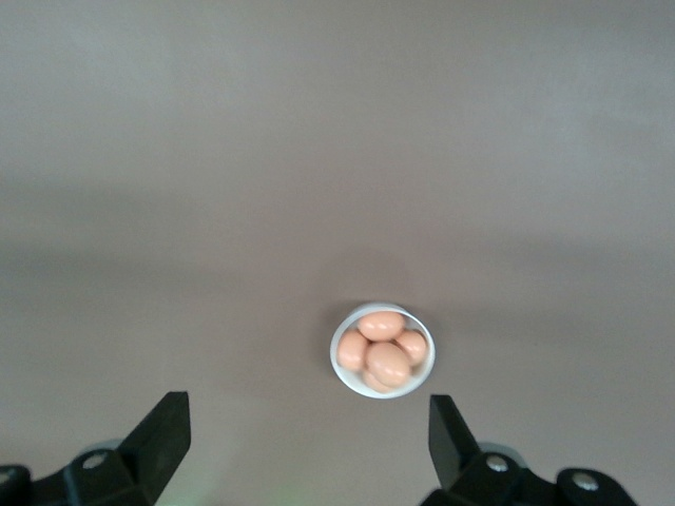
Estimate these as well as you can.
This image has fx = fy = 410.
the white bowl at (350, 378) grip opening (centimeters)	12
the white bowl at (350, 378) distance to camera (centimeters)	49
